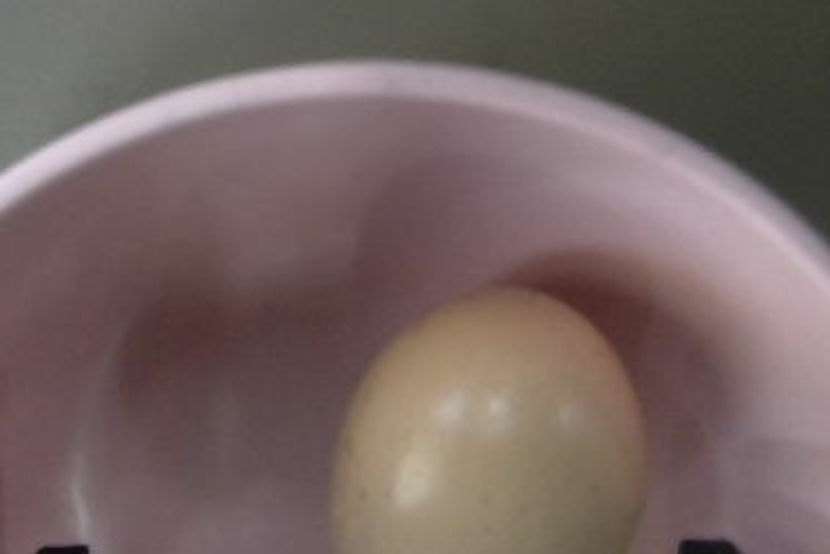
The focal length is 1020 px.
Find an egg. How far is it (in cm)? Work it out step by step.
Location: (493, 446)
Edge pixels: (332, 493), (643, 493)
Span in pixels = 643 - 332 = 311 px
Real span ~ 4.1 cm
Distance from the camera = focal length * real span / span in pixels = 1020 * 4.1 / 311 = 13.4 cm
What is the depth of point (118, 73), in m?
0.153
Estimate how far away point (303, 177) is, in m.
0.127
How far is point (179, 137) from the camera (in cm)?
10.4
